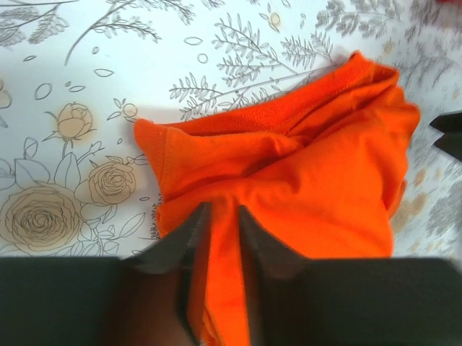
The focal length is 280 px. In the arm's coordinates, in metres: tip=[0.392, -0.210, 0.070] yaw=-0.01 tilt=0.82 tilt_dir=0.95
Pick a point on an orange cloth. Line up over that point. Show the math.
Orange cloth: pixel (312, 158)
Going straight down, the gripper lands at: (213, 204)
Offset right in the image: about 0.067 m
Offset up in the image: about 0.022 m
Image right, in the arm's axes = (cos(yaw), sin(yaw)) = (cos(-0.01), sin(-0.01)) = (1.000, -0.010)
Image up, in the arm's axes = (-sin(yaw), cos(yaw)) = (0.010, 1.000)
Move = offset right * image right + offset up * image up = 0.067 * (1.000, -0.010) + 0.022 * (0.010, 1.000) = (0.067, 0.021) m
Goal = tip + move = (0.392, -0.210) + (0.067, 0.021) = (0.459, -0.189) m
Length of the move = sqrt(0.067^2 + 0.021^2) = 0.070 m
Lined up to begin with (within 0.02 m)? 0.070 >= 0.02, so no
